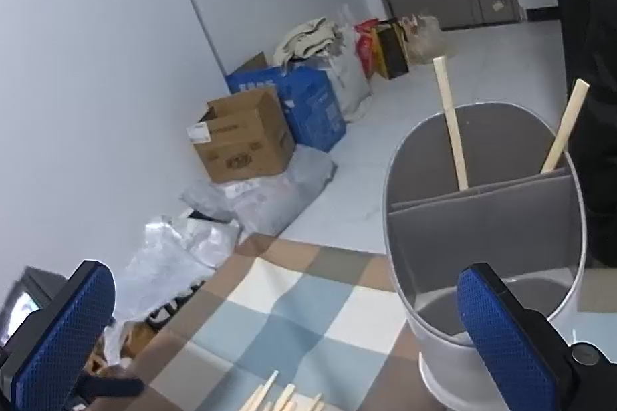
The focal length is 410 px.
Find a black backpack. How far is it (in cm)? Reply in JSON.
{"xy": [612, 41], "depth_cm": 27.7}
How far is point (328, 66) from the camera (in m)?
1.507
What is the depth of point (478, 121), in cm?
22.0
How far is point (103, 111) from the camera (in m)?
1.081
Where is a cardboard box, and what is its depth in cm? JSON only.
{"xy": [241, 138], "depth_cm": 119.4}
